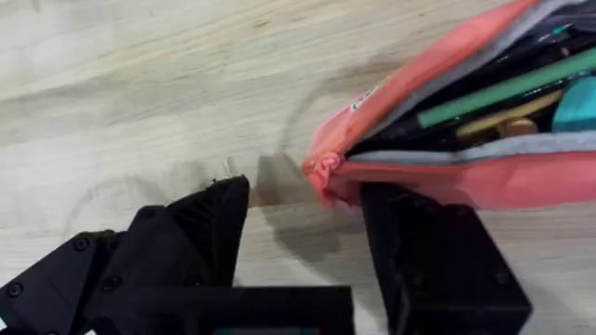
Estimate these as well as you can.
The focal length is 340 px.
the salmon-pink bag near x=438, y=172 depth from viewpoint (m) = 0.196
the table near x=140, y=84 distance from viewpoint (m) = 0.304
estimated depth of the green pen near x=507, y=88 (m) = 0.196
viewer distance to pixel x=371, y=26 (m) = 0.251
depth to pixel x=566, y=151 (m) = 0.167
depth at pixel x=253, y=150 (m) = 0.284
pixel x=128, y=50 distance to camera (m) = 0.304
